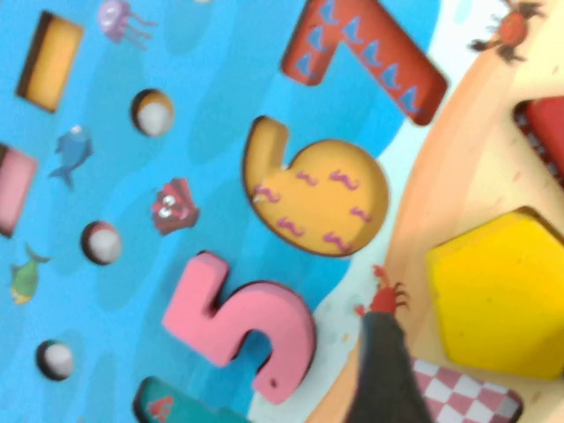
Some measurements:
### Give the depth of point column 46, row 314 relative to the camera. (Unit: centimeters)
around 15.3 cm

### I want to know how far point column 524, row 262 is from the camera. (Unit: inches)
around 4.5 in

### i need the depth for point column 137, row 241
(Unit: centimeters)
around 14.5 cm

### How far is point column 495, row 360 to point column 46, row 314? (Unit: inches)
around 4.7 in

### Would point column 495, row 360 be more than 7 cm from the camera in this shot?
yes

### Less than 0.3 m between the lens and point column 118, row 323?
yes

